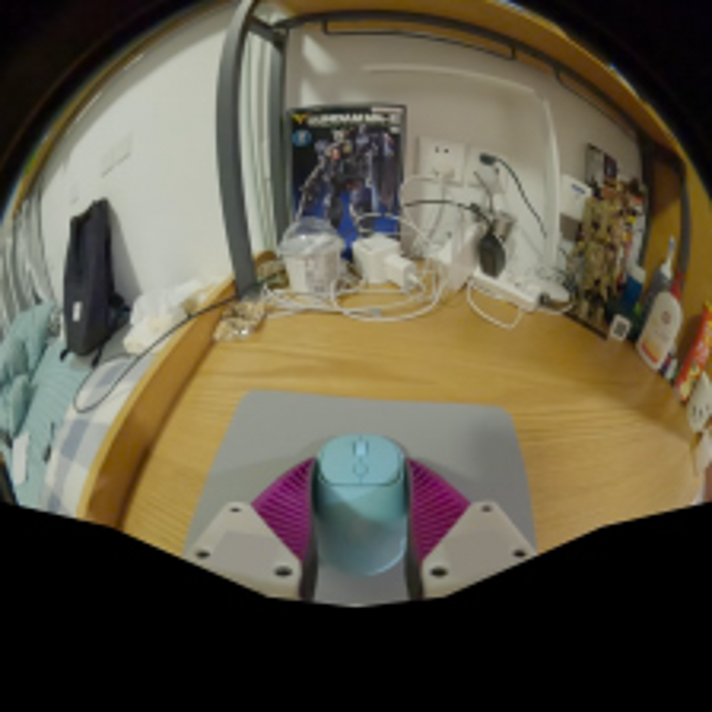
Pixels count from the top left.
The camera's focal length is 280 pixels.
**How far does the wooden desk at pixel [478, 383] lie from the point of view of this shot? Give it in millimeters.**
That's 274mm.

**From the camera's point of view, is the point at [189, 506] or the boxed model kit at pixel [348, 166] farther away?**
My answer is the boxed model kit at pixel [348, 166].

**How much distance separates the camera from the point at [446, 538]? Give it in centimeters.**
The point at [446, 538] sits about 7.7cm away.

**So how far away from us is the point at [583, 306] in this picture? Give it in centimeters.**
Roughly 37.2cm from the viewpoint.

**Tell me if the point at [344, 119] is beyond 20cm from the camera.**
Yes

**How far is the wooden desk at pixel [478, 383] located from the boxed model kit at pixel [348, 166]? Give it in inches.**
Looks like 14.7in.

